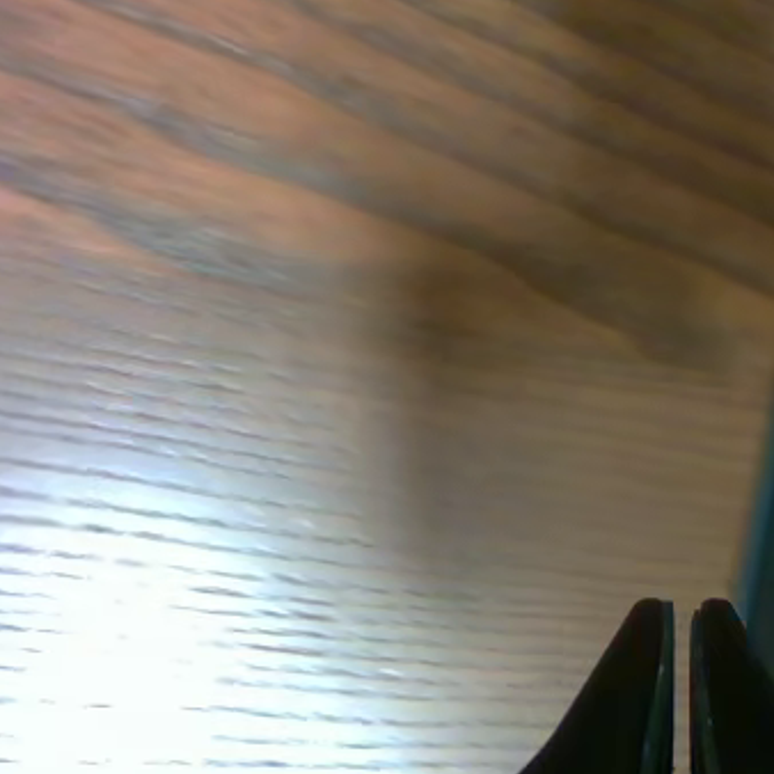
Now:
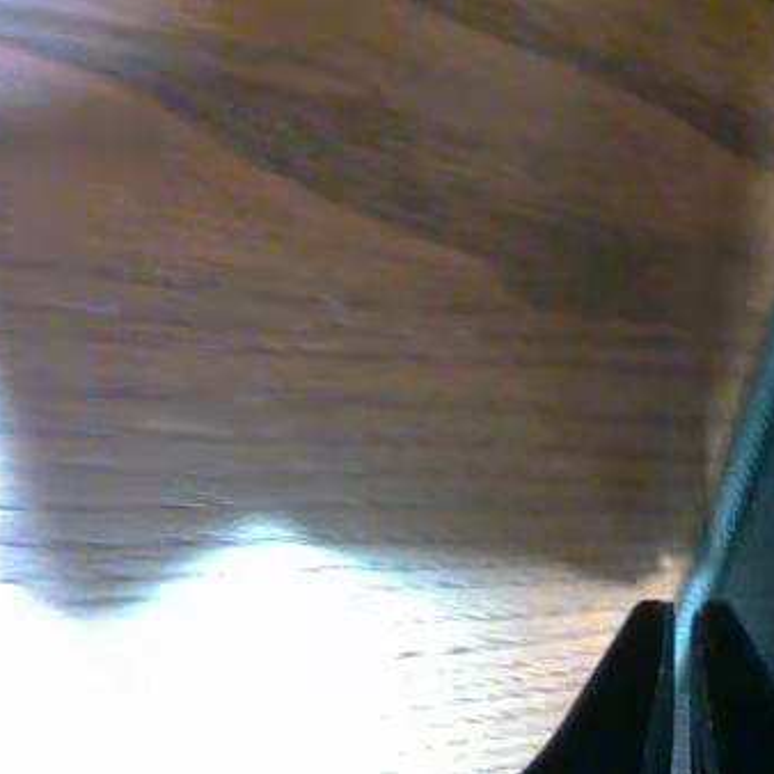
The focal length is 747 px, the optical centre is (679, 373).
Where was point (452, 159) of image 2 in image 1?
[606, 289]
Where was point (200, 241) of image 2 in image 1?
[506, 322]
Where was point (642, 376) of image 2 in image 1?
[701, 405]
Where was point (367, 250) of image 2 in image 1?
[570, 329]
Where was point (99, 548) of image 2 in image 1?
[443, 471]
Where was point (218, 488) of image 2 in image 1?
[496, 445]
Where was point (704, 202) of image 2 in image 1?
[724, 311]
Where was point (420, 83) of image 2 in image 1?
[594, 257]
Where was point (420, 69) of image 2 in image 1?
[595, 252]
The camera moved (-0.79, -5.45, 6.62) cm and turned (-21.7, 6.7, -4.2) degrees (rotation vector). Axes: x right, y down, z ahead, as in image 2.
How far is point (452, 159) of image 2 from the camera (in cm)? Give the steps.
Same point in image 1: (606, 289)
Lens distortion: small
Without the rotation = (606, 289) rotated by (21.7, -6.7, 4.2) degrees = (519, -41)
Parallax in y = -41 - 159 = -200 px
Pixels from centre = -41 - 373 = -414 px
Depth = (focal length × move down - pixels from centre × move ahead) / parallax = (747 × (-5.45) - (-414) × 6.62) / (-200) = (-4071.15 - (-2740.68)) / (-200) = -1330.47 / (-200) = 6.7 cm
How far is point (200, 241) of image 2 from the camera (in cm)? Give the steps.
Same point in image 1: (506, 322)
Lens distortion: small
Without the rotation = (506, 322) rotated by (21.7, -6.7, 4.2) degrees = (401, -12)
Parallax in y = -12 - 241 = -253 px
Pixels from centre = -12 - 373 = -385 px
Depth = (focal length × move down - pixels from centre × move ahead) / parallax = (747 × (-5.45) - (-385) × 6.62) / (-253) = (-4071.15 - (-2548.7)) / (-253) = -1522.45 / (-253) = 6.0 cm
